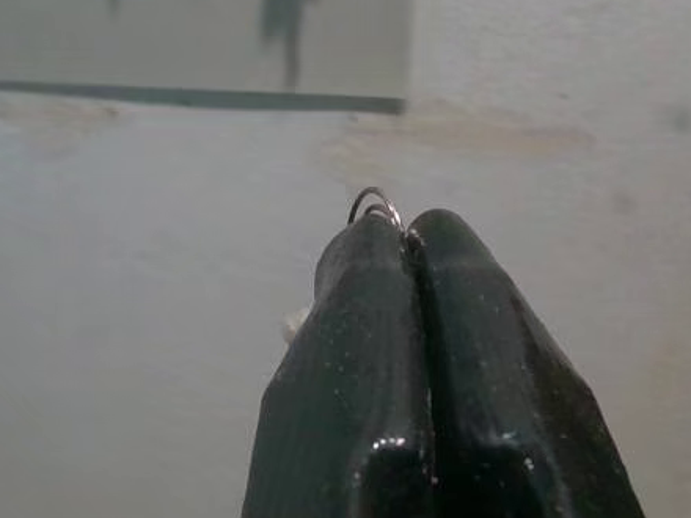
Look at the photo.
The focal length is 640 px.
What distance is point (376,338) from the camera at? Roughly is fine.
7 centimetres
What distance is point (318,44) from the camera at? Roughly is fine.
39 centimetres
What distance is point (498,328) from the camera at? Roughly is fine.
7 centimetres
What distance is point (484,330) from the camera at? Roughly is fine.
7 centimetres
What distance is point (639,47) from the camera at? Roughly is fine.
38 centimetres
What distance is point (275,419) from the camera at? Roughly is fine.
6 centimetres
